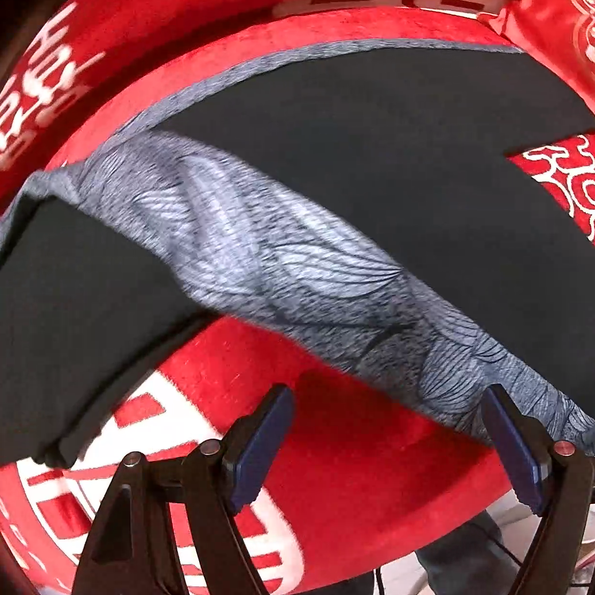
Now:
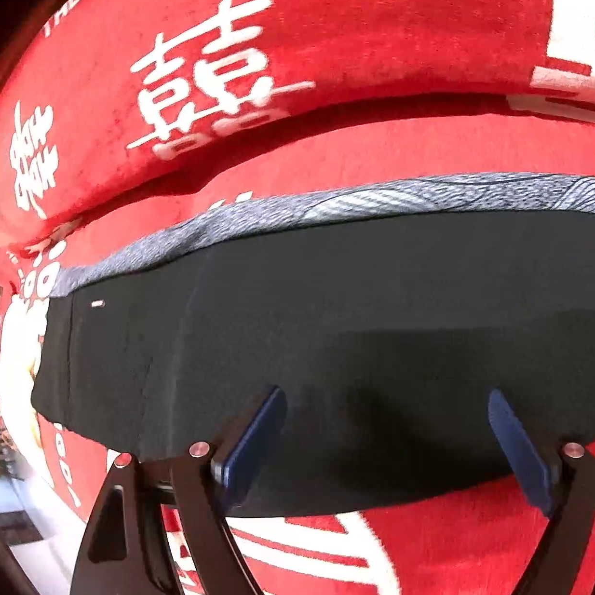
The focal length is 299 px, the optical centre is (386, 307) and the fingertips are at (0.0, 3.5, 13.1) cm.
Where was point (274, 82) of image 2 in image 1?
[75, 64]
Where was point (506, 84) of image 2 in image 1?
out of view
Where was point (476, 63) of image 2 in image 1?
out of view
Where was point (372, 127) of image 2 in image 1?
[155, 70]
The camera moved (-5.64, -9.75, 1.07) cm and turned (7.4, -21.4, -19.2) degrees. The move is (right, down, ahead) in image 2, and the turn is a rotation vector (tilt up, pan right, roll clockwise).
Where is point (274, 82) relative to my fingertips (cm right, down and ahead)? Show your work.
Same point in image 1: (75, 64)
Lens distortion: too large to triangulate
Depth ≈ 16.9 cm
Right of the camera ≈ -8.7 cm
Down from the camera ≈ -17.3 cm
From the fingertips = (right, down, depth) − fingertips = (-8.7, -17.3, 16.9) − (0.0, 3.5, 13.1) = (-8.7, -20.8, 3.8) cm
If I closed now, would that point be between the fingertips? no
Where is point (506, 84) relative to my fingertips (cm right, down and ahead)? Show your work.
Same point in image 1: out of view, so can't triangulate
Depth ≈ 17.9 cm
Right of the camera ≈ 9.8 cm
Down from the camera ≈ -18.2 cm
From the fingertips = (right, down, depth) − fingertips = (9.8, -18.2, 17.9) − (0.0, 3.5, 13.1) = (9.8, -21.7, 4.8) cm
If I closed now, would that point be between the fingertips? no
